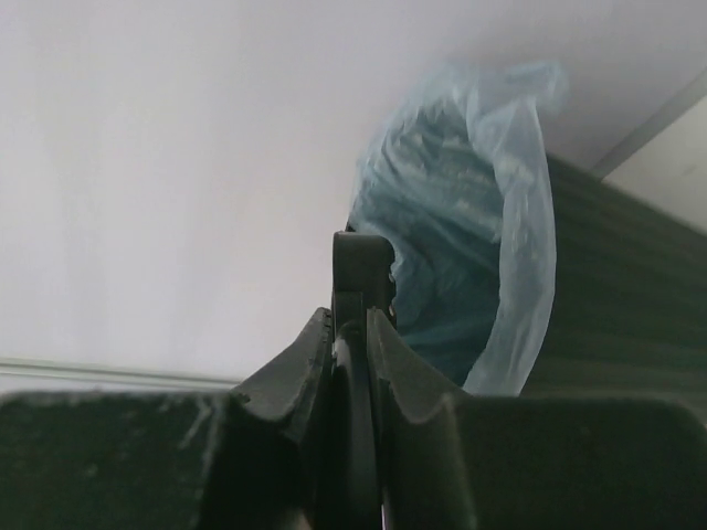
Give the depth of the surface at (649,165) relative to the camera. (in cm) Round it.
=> 42 cm.
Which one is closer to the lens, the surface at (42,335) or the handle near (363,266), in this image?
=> The handle near (363,266) is nearer.
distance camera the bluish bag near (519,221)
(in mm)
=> 186 mm.
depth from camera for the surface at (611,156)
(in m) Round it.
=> 0.46 m from the camera.
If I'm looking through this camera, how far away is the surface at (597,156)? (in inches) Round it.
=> 18 in.
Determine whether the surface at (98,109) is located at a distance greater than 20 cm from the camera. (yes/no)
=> yes
